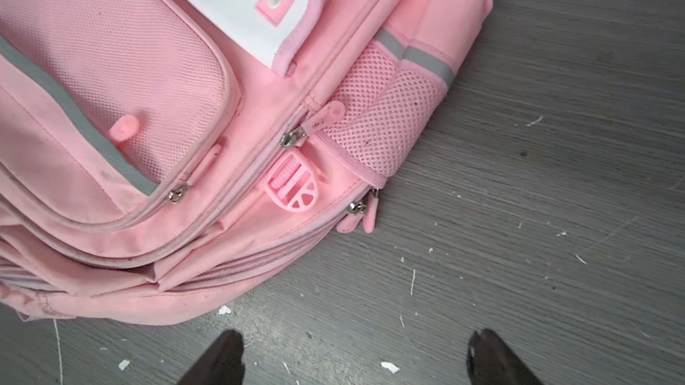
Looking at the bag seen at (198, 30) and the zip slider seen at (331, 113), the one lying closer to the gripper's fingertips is the zip slider.
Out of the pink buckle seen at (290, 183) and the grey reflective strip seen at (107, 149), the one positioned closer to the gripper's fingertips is the pink buckle.
